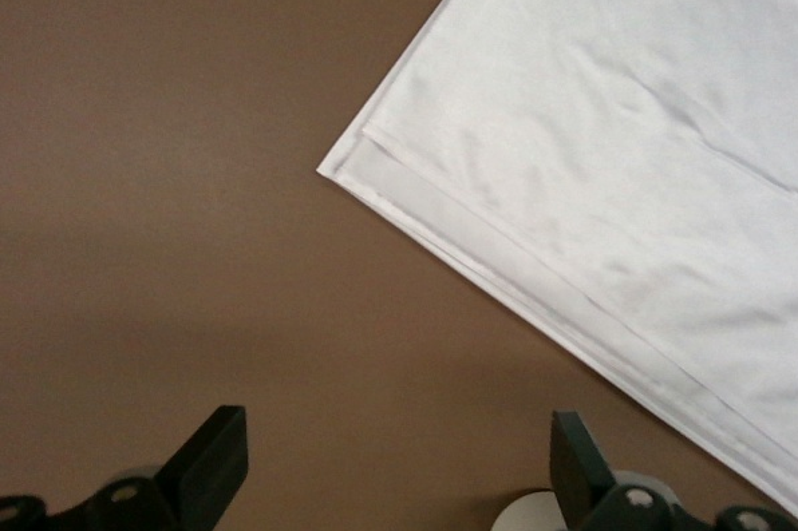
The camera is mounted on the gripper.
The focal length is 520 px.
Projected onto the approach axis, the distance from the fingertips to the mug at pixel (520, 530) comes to 0.171 m.
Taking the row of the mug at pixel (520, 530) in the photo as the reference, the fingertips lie above it.
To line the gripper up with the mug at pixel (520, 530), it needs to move 0.069 m right.
